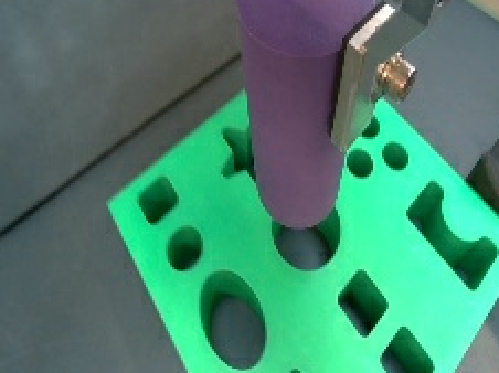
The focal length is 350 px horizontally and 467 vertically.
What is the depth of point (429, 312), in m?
0.238
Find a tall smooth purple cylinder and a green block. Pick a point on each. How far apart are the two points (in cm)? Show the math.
Tall smooth purple cylinder: at (296, 1), depth ≈ 11.8 cm
Green block: at (376, 334), depth ≈ 23.2 cm
Difference across the image ≈ 14.5 cm
Depth difference = 23.2 − 11.8 = 11.4 cm
Distance = √(difference across the image² + depth difference²) = √(14.5² + 11.4²) = 18.4 cm
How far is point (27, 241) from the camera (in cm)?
31.0
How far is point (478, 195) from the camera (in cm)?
27.9
